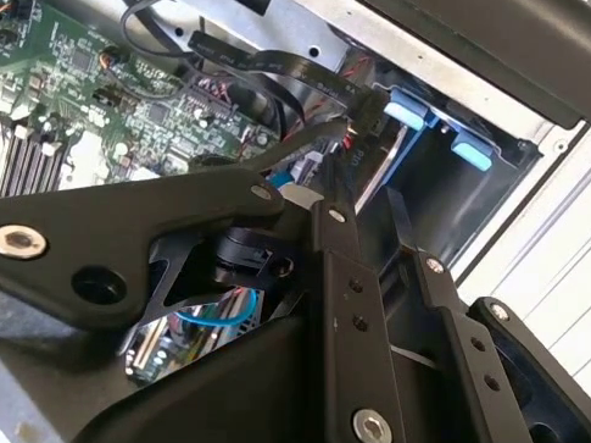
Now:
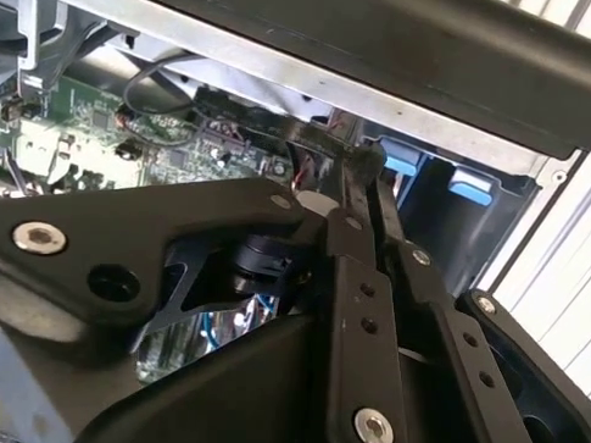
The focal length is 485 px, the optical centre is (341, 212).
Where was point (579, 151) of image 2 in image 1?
[583, 122]
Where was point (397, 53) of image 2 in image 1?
out of view
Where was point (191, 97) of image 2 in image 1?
[185, 47]
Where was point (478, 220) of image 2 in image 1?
[469, 195]
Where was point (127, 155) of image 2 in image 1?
[104, 100]
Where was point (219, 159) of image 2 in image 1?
[202, 119]
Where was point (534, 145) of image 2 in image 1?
[542, 110]
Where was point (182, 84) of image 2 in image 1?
[175, 37]
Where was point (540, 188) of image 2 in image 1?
[541, 156]
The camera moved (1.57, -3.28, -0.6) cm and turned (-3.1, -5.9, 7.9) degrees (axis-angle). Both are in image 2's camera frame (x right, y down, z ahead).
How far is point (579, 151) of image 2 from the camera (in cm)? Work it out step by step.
In image 1: (583, 122)
Lens distortion: small
Without the rotation = (583, 122) rotated by (3.1, 5.9, -7.9) degrees = (635, 50)
Disparity in y = 50 - 151 = -101 px
Pixels from centre = 50 - 212 = -162 px
Depth = (focal length * move down - pixels from centre * move ahead) / disparity = (485 * (-3.28) - (-162) * (-0.6)) / (-101) = (-1590.8 - 97.2) / (-101) = -1688 / (-101) = 16.7 cm
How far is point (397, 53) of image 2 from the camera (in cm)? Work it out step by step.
In image 1: out of view, so can't triangulate
Depth: about 15.6 cm
